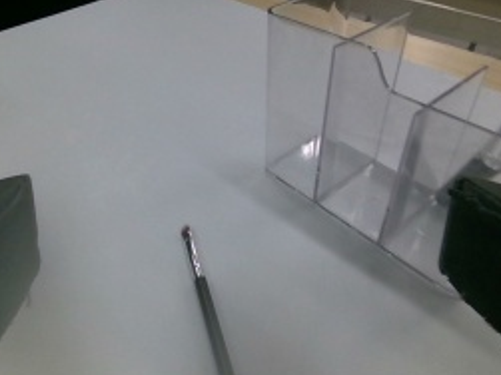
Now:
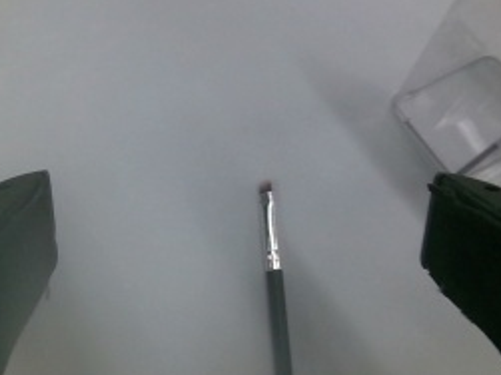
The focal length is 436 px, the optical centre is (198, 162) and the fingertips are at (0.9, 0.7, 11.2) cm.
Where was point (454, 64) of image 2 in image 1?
[297, 141]
